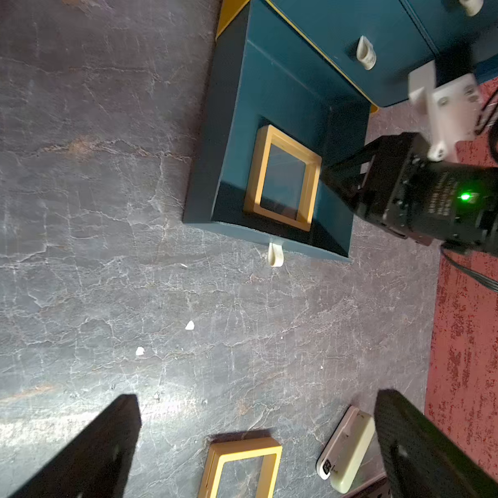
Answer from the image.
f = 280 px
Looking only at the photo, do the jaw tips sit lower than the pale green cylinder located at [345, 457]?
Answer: No.
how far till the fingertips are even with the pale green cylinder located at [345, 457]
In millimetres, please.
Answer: 157 mm.
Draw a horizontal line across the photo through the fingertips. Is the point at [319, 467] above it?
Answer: No.
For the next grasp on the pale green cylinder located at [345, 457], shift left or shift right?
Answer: Right.
